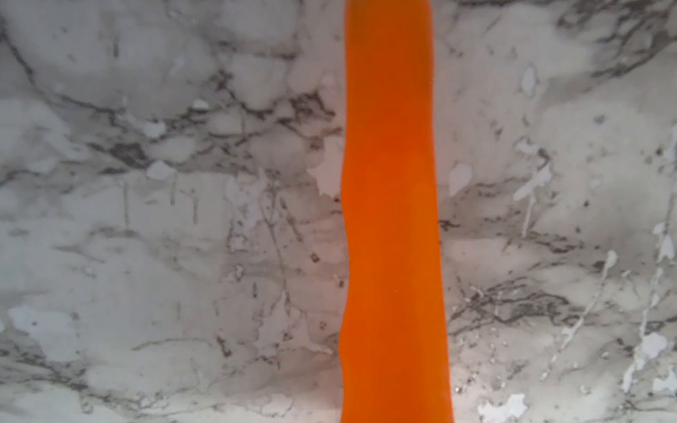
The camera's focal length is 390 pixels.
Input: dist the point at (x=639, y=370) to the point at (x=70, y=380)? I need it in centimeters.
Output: About 16 centimeters
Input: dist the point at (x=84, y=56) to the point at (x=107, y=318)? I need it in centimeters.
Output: About 6 centimeters
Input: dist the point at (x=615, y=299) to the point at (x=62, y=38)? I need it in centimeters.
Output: About 15 centimeters
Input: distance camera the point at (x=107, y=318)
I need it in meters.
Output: About 0.10 meters
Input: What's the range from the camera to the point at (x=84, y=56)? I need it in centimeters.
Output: About 9 centimeters
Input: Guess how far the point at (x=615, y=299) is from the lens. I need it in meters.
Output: About 0.10 meters
